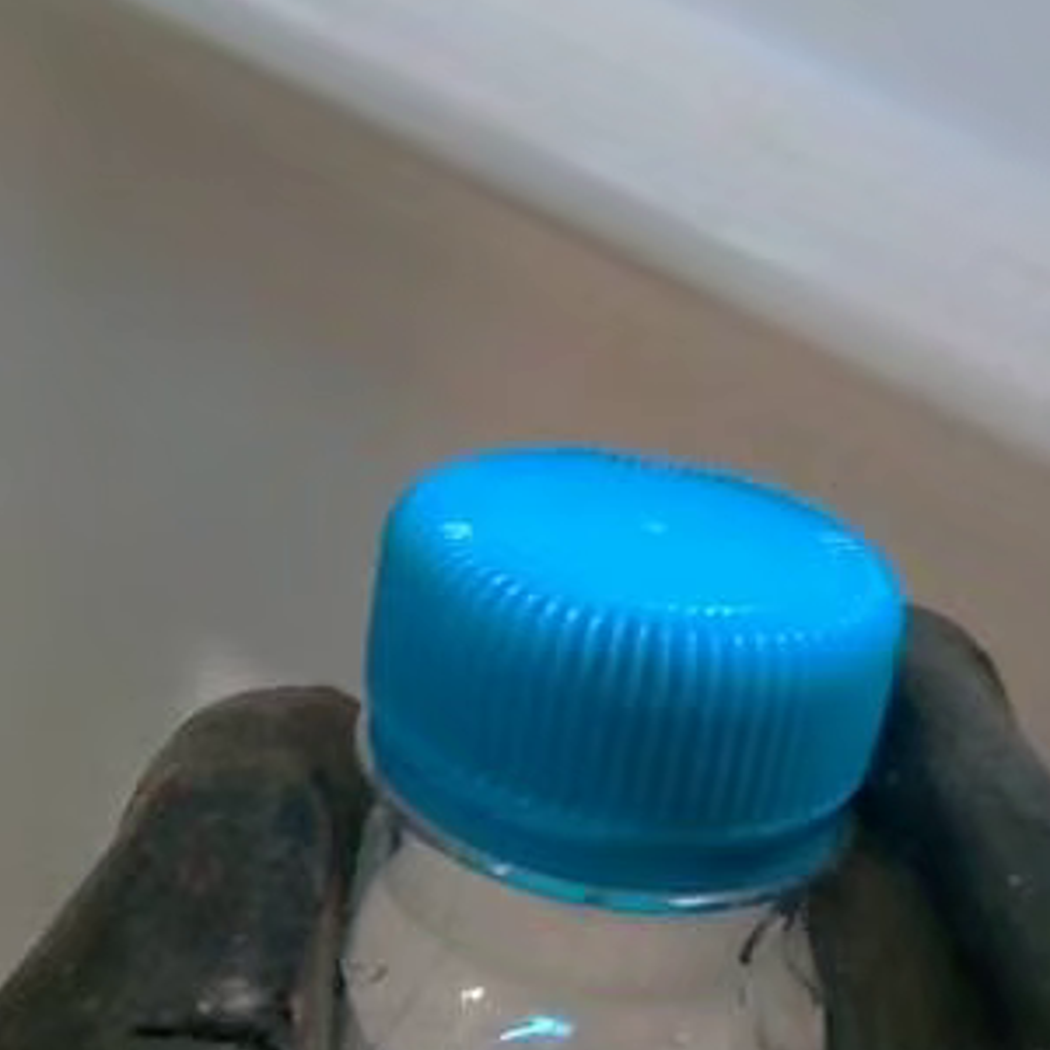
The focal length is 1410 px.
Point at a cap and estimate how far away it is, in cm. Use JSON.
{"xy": [638, 663], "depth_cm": 6.8}
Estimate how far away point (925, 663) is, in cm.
8.5
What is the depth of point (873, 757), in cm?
7.9
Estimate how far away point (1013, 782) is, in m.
0.074
